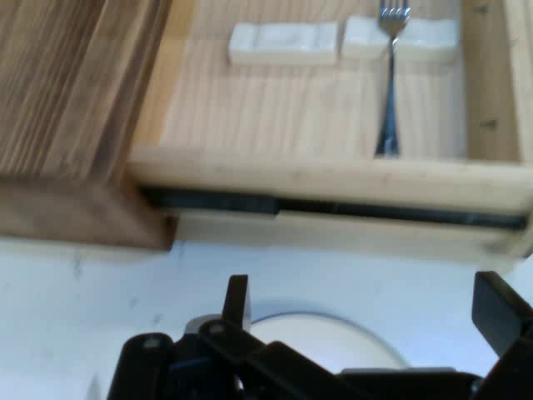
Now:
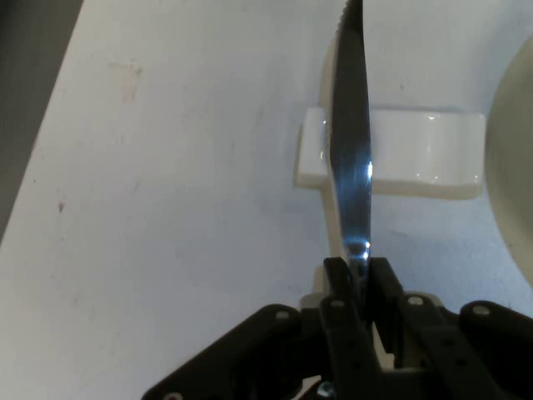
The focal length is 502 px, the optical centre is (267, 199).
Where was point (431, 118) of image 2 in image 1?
out of view
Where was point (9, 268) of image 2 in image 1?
out of view
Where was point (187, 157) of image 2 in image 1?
out of view
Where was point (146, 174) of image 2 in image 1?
out of view
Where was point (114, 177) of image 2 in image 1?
out of view
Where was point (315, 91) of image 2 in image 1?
out of view
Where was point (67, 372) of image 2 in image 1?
out of view
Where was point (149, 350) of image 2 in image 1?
out of view
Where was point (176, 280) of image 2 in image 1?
out of view
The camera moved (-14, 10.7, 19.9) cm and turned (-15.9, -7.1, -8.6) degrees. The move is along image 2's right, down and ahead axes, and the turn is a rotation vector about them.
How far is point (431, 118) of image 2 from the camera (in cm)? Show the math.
Same point in image 1: out of view, so can't triangulate
Depth by eye ≈ 21.8 cm
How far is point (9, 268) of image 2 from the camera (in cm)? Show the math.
Same point in image 1: out of view, so can't triangulate
Depth by eye ≈ 24.6 cm
